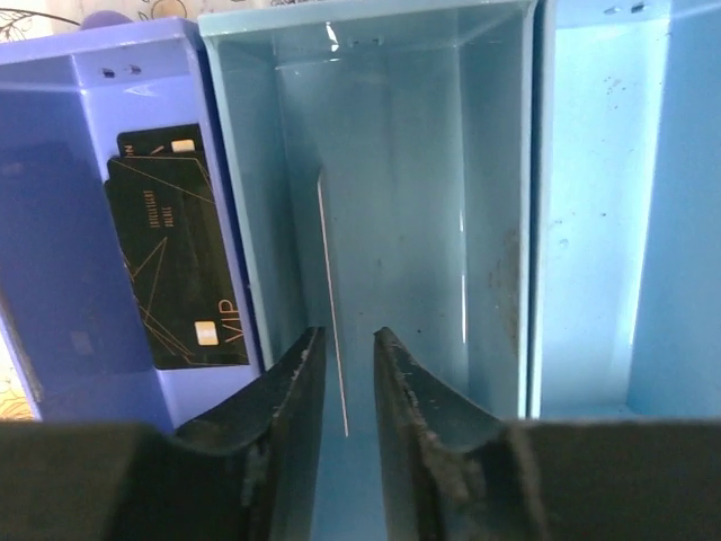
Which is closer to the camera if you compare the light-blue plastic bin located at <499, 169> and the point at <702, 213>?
The light-blue plastic bin located at <499, 169>
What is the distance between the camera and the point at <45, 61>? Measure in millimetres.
114 mm
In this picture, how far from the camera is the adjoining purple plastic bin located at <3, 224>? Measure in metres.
0.138 m
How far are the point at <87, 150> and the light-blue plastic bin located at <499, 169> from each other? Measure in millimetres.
149 mm
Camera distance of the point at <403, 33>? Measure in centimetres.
13.8 cm
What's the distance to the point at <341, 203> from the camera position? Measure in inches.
7.6 in
